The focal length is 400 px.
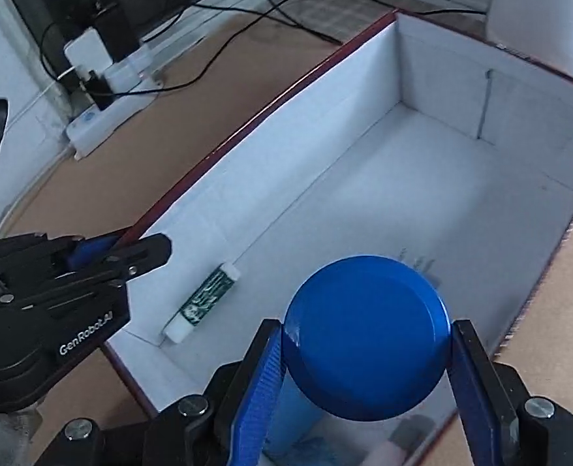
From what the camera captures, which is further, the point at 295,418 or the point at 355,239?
the point at 355,239

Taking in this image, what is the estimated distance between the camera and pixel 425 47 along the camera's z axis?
11.08 inches

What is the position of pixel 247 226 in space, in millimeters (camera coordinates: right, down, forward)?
(-29, -5, 298)

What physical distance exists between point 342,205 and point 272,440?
0.181 metres

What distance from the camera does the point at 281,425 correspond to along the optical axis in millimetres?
235

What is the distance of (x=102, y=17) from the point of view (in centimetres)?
38.9

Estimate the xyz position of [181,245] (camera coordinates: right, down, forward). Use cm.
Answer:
(-6.9, 0.8, 25.6)

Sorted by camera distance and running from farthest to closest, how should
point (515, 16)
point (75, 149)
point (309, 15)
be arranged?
point (309, 15) → point (75, 149) → point (515, 16)

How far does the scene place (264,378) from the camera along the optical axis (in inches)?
3.85

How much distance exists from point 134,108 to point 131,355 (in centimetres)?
33.3

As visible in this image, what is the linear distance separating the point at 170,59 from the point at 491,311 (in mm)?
490

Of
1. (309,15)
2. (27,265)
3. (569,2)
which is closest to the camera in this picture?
(27,265)

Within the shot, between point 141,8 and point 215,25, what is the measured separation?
0.117 meters

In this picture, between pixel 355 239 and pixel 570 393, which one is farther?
pixel 355 239

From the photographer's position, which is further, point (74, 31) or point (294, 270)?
point (74, 31)

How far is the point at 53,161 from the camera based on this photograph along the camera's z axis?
1.455ft

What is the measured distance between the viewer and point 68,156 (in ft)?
1.474

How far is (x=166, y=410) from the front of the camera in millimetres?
80

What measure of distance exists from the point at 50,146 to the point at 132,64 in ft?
0.475

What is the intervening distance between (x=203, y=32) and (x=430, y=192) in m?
0.408

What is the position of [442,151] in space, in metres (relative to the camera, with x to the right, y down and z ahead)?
(0.130, -0.070, 0.317)

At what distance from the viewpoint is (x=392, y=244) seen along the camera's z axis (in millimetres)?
285

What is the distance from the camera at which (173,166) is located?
387mm
